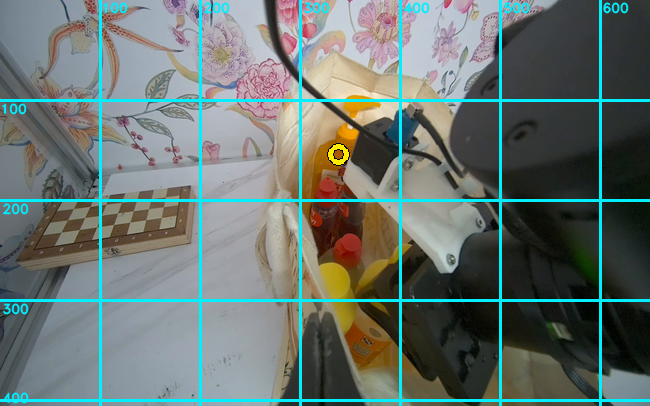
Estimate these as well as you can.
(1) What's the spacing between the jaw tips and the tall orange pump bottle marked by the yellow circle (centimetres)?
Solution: 26.8 cm
